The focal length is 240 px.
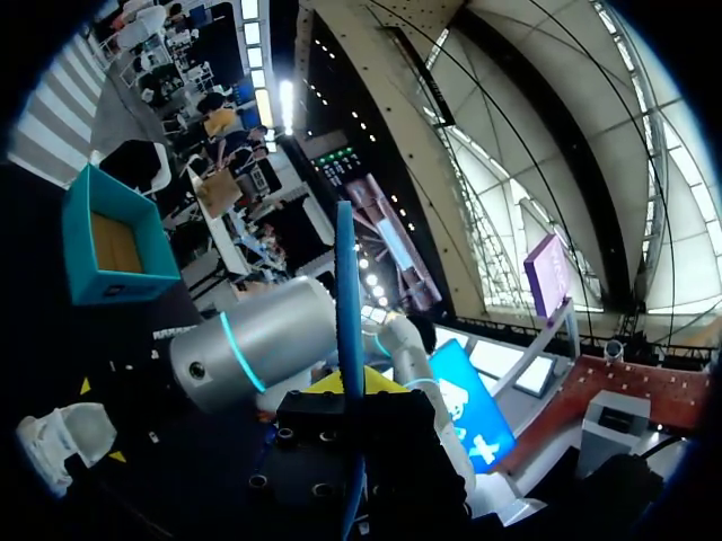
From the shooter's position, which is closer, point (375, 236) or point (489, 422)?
point (489, 422)

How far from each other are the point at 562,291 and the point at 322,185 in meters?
6.262

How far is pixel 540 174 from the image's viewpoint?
7.263 ft

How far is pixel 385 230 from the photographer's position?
267.65 inches

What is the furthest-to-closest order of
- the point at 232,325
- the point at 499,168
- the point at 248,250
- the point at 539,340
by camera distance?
the point at 499,168 → the point at 248,250 → the point at 539,340 → the point at 232,325

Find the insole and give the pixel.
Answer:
(345, 304)

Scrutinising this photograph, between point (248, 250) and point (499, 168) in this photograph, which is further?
point (499, 168)

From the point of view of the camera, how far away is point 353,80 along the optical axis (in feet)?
17.334

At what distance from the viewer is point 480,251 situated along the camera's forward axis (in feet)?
19.009

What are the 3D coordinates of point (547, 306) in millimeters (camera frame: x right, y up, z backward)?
(1712, -270, -1657)

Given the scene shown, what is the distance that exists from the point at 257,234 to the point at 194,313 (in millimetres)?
3810

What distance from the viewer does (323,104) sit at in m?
5.623

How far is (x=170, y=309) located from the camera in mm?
647

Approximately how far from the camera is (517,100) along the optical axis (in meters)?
3.476

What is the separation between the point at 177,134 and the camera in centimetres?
297.4

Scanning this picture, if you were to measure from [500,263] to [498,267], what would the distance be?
20.6 cm

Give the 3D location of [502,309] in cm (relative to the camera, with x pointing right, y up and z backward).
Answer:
(352.1, -81.3, -506.5)

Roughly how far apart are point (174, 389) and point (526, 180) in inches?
251.16
